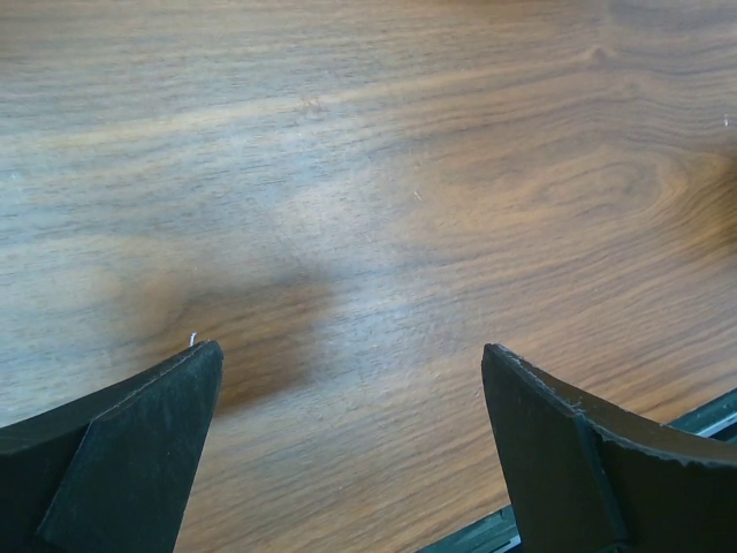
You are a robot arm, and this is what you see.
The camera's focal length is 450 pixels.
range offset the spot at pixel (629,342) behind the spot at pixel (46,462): 227 millimetres.
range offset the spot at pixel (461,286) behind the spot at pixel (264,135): 46 millimetres.
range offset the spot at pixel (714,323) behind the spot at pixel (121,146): 162 millimetres.
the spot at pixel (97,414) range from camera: 86 millimetres.
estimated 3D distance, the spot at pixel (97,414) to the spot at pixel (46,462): 18 millimetres.
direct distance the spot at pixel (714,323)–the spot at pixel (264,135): 346 millimetres.
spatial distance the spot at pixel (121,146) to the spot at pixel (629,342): 309 millimetres.
